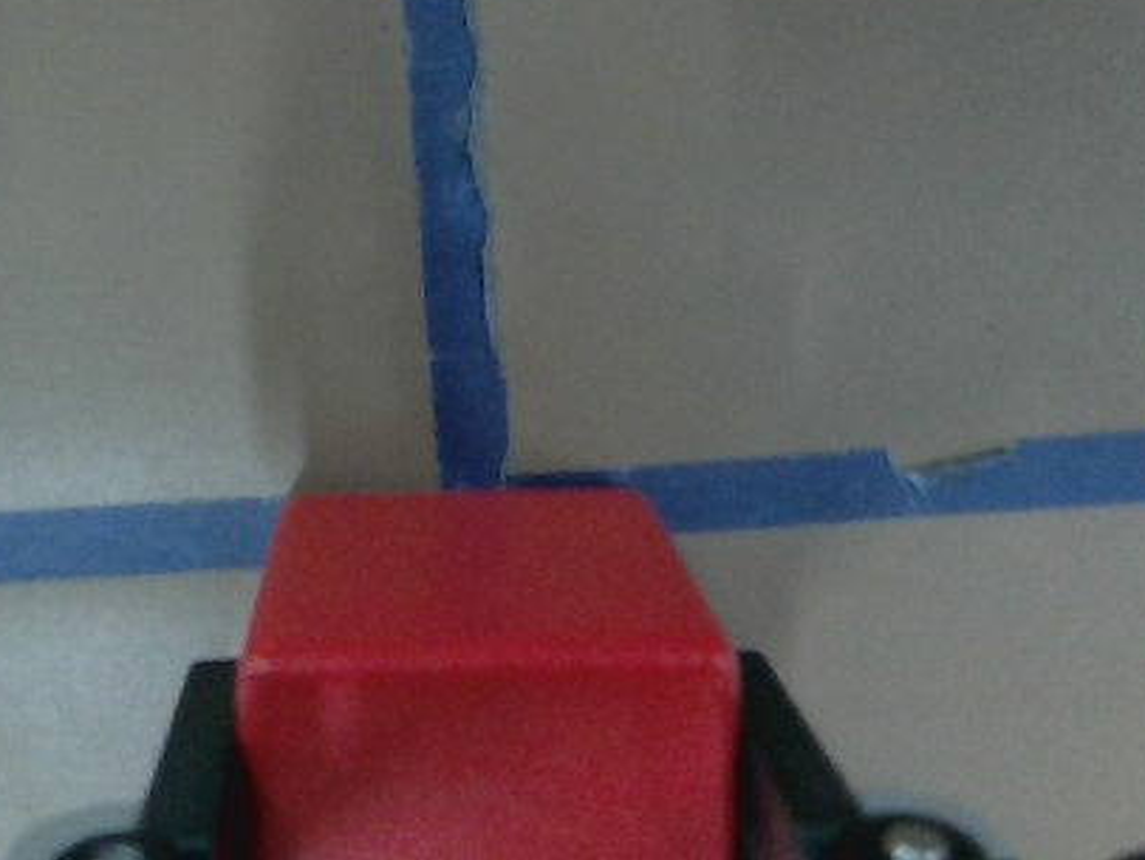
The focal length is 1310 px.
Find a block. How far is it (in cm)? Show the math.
Location: (493, 666)
Edge pixels: (236, 710), (739, 710)
Apparent size = 739 - 236 = 503 px
Physical size ~ 4.8 cm
Distance from the camera = focal length * physical size / apparent size = 1310 * 4.8 / 503 = 12.5 cm
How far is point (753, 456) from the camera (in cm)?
17.3
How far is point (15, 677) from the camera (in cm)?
18.1
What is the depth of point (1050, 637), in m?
0.17
